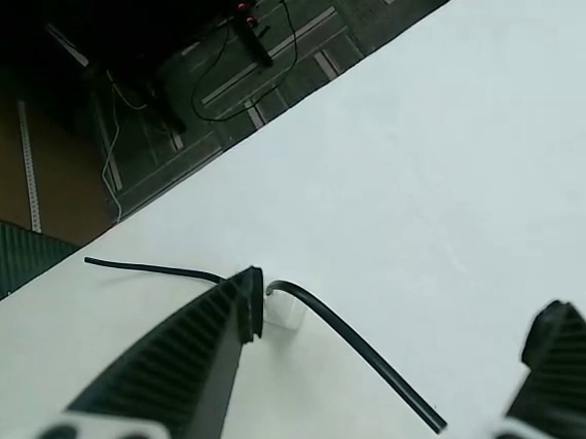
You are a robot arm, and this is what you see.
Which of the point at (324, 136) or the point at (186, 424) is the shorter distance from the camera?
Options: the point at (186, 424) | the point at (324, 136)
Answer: the point at (186, 424)
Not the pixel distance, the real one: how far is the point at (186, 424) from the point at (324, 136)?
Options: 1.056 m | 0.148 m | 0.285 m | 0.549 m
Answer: 0.285 m
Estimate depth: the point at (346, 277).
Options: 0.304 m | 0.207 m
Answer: 0.304 m
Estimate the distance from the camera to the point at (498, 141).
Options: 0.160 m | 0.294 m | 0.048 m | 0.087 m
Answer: 0.294 m
